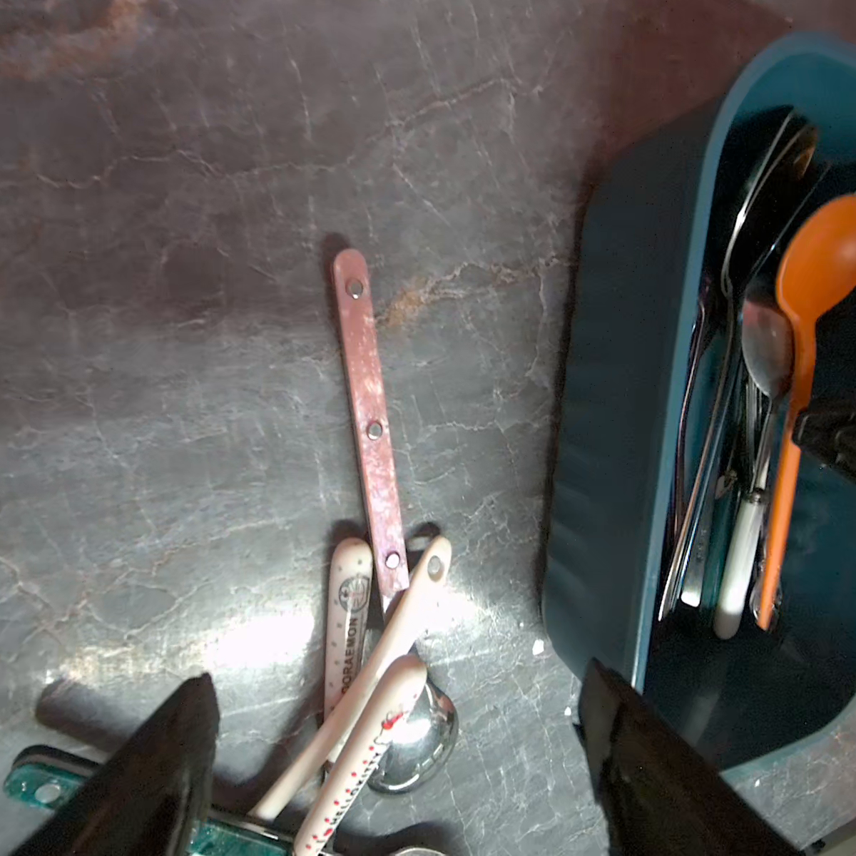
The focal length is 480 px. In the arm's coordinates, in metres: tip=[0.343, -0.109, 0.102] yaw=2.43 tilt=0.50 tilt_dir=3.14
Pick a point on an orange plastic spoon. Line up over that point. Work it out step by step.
Orange plastic spoon: at (826, 252)
Spot straight below the gripper: (308, 536)
Gap right in the image ≈ 0.209 m
Gap up in the image ≈ 0.100 m
Image right, in the arm's axes = (cos(yaw), sin(yaw)) = (cos(2.43), sin(2.43)) = (-0.757, 0.653)
Image up, in the arm's axes = (-sin(yaw), cos(yaw)) = (-0.653, -0.757)
Move = gap right · image right + gap up · image up = 0.209 · (-0.757, 0.653) + 0.100 · (-0.653, -0.757) = (-0.224, 0.061) m
Goal = tip + move = (0.343, -0.109) + (-0.224, 0.061) = (0.119, -0.048) m
Distance to move = √((-0.224)² + 0.061²) = 0.232 m
Lined up before the move (within 0.02 m)? 0.232 ≥ 0.02, so no
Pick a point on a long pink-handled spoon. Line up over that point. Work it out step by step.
Long pink-handled spoon: at (366, 400)
Spot straight below the gripper: (308, 536)
Gap right in the image ≈ 0.020 m
Gap up in the image ≈ 0.047 m
Image right, in the arm's axes = (cos(yaw), sin(yaw)) = (cos(2.43), sin(2.43)) = (-0.757, 0.653)
Image up, in the arm's axes = (-sin(yaw), cos(yaw)) = (-0.653, -0.757)
Move = gap right · image right + gap up · image up = 0.020 · (-0.757, 0.653) + 0.047 · (-0.653, -0.757) = (-0.046, -0.023) m
Goal = tip + move = (0.343, -0.109) + (-0.046, -0.023) = (0.297, -0.132) m
Distance to move = √((-0.046)² + (-0.023)²) = 0.051 m
Lined up before the move (within 0.02 m)? 0.051 ≥ 0.02, so no
